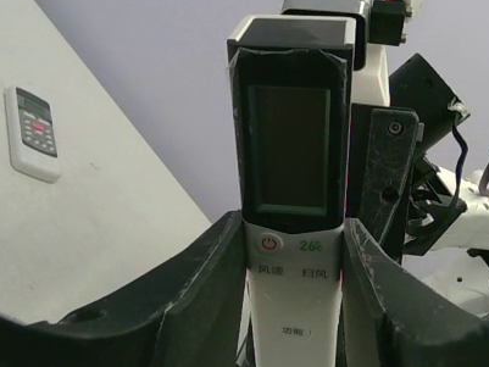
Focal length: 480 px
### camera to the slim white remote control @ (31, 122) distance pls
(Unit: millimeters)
553 millimeters

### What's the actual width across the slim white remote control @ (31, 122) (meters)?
0.055 meters

